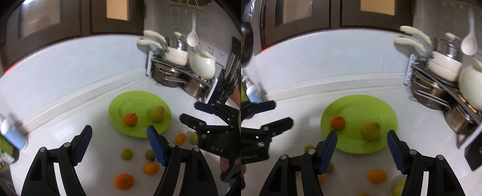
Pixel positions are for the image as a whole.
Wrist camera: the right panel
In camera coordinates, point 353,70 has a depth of 41.2 cm.
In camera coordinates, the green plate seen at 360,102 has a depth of 35.2 cm.
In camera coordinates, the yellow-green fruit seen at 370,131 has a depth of 21.9 cm.
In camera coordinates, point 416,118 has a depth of 31.1 cm.
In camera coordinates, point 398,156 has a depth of 7.4 cm.
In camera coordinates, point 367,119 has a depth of 30.0 cm.
